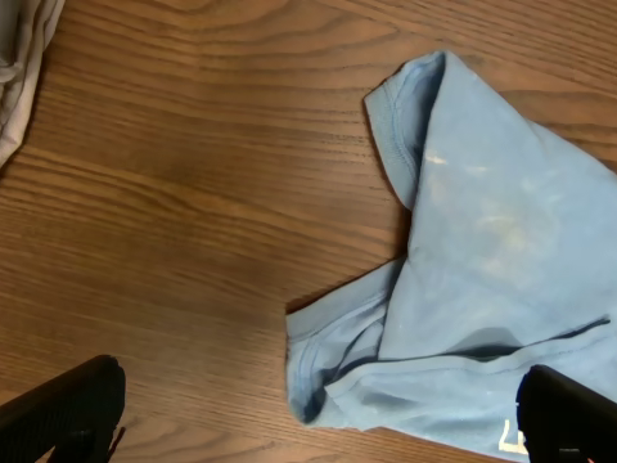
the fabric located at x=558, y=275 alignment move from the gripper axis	Right: 15 centimetres / down: 7 centimetres
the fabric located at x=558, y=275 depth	26 centimetres
